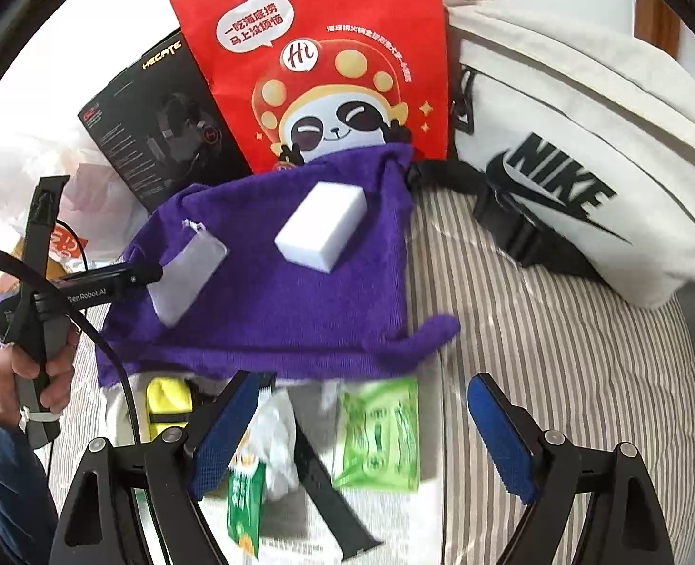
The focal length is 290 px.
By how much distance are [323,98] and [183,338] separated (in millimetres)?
265

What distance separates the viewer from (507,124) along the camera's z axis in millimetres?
188

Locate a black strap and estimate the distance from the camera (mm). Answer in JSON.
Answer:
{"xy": [329, 491], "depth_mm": 162}

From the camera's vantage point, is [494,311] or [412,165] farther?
[412,165]

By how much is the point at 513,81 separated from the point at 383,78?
111 mm

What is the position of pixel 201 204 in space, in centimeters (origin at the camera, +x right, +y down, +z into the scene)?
(-18.6, -10.0, 33.0)

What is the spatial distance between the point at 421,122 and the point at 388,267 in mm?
155

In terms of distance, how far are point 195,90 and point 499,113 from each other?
0.293m

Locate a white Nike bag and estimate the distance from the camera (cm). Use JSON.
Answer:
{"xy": [572, 172], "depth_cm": 15.8}

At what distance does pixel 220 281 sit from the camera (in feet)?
0.921

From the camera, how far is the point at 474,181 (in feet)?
0.857

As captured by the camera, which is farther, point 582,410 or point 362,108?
point 362,108

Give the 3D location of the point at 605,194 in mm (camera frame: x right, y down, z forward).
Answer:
(181, -66, 140)

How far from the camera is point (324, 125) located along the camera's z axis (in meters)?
0.258

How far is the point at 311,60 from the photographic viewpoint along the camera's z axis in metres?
0.204

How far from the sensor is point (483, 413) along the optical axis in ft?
0.294

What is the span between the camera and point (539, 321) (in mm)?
192

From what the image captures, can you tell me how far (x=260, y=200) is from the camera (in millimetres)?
320

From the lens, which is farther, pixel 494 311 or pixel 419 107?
pixel 419 107
